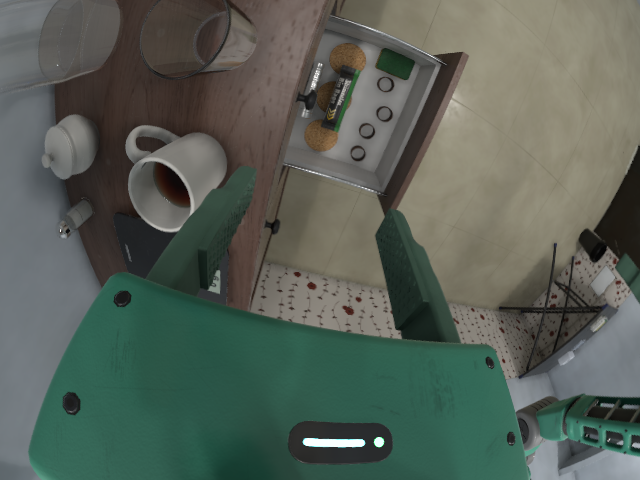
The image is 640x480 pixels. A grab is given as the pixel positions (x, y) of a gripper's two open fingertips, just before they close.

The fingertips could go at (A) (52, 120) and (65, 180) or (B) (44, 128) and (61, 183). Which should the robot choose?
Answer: A

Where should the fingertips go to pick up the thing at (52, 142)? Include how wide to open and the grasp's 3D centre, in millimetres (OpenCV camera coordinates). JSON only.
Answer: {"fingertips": [[53, 122], [68, 180]], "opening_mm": 89, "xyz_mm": [-349, -118, 177]}

